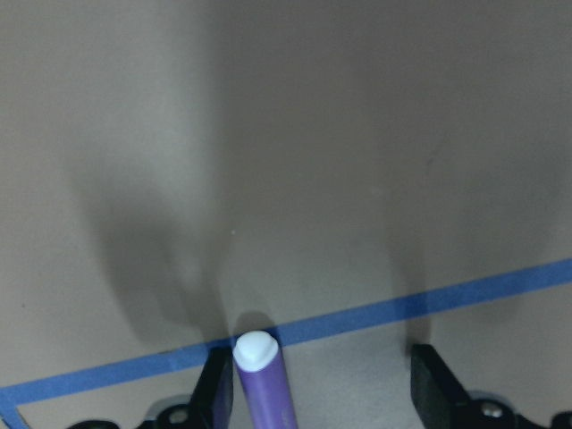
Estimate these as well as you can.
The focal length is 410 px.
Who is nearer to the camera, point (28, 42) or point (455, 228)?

point (28, 42)

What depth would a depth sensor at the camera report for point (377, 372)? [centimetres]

around 15.5 centimetres

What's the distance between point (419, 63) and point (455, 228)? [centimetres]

around 5.2 centimetres

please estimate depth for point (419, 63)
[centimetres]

around 11.0 centimetres

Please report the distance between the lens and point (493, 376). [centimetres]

around 15.8 centimetres

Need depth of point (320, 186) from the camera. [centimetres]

around 12.3 centimetres

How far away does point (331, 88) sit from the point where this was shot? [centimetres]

around 11.2 centimetres

